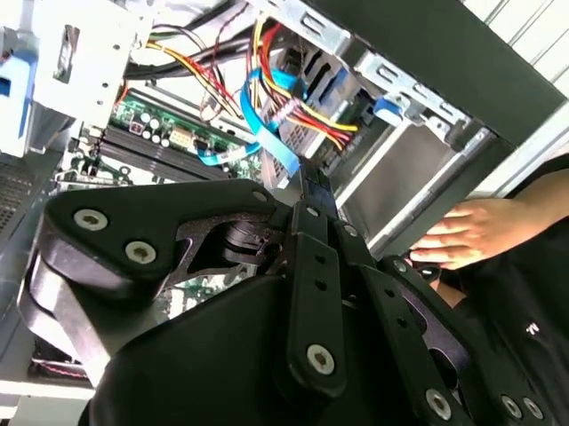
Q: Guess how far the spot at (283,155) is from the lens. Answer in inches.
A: Around 6.7 in.
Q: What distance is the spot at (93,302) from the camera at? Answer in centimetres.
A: Depth: 6.9 cm.
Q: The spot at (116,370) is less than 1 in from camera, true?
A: No
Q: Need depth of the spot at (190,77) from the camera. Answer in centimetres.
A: Its depth is about 32.4 cm.
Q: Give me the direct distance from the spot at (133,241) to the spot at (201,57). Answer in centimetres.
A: Estimated: 23.2 cm.
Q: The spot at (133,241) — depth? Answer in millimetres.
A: Depth: 74 mm.
